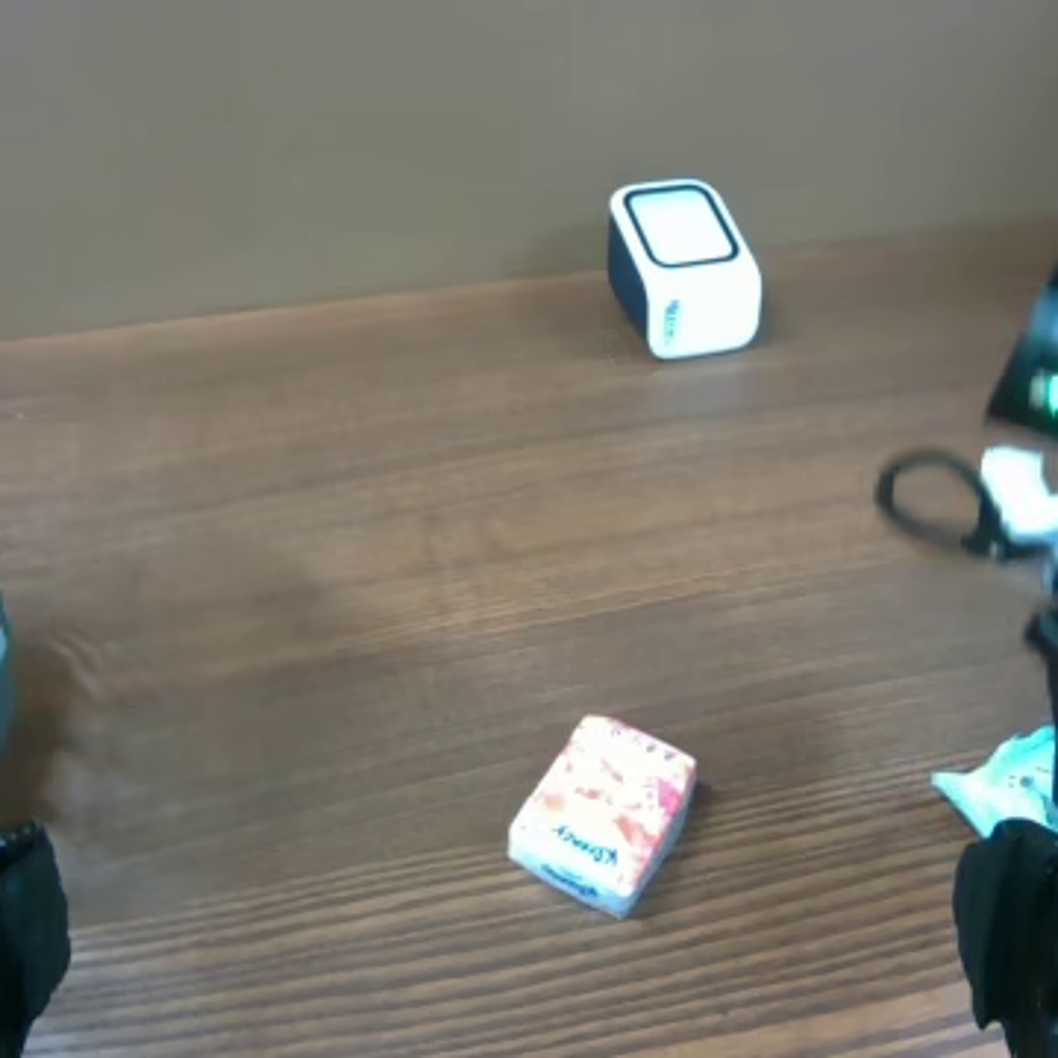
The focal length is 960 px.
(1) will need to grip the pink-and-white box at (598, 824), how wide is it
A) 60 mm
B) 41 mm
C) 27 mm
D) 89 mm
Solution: A)
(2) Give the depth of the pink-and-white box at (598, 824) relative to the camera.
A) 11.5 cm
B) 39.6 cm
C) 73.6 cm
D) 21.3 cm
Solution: B)
